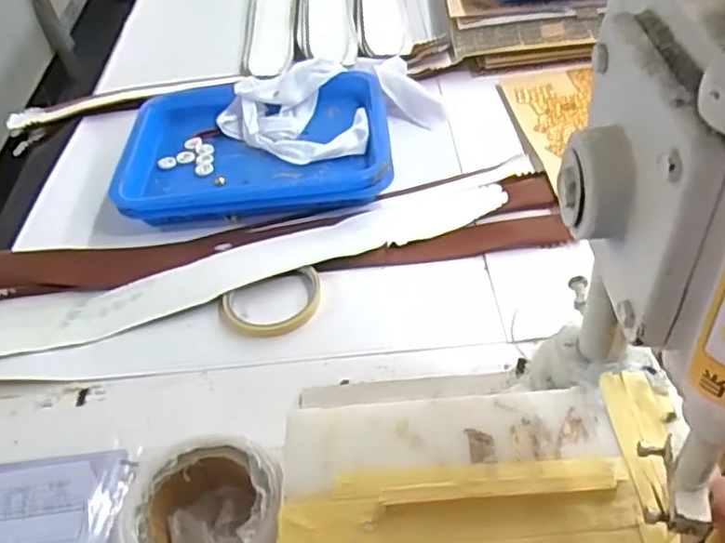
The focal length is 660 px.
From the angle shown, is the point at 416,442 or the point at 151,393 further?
the point at 151,393

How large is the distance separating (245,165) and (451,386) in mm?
338

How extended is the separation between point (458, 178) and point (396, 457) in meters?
0.359

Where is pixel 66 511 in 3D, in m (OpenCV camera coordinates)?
(-0.206, 0.168, 0.460)

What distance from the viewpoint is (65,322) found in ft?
1.908

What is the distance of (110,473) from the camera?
47.9 cm

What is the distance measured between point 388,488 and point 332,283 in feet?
0.805

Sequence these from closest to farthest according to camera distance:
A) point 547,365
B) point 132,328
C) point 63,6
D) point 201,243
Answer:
point 547,365 → point 132,328 → point 201,243 → point 63,6

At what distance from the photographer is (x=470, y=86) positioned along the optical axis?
79.0cm

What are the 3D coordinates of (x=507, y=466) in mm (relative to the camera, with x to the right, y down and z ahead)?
(86, 116, 393)

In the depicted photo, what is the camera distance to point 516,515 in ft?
1.207

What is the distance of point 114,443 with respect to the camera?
49.8 cm

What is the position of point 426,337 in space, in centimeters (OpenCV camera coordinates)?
(5.4, 5.5, 55.2)

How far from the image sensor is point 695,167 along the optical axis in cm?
19.3

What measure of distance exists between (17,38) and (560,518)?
2.091 meters

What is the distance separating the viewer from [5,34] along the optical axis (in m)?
1.880

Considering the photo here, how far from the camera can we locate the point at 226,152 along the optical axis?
28.45 inches

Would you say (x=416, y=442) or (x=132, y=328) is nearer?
(x=416, y=442)

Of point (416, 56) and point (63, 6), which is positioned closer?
point (416, 56)

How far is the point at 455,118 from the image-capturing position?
0.752 metres

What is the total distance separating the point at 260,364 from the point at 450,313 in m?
0.166

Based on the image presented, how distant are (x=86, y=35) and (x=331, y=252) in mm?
2017

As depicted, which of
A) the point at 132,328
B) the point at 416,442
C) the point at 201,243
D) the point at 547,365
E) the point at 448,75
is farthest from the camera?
the point at 448,75
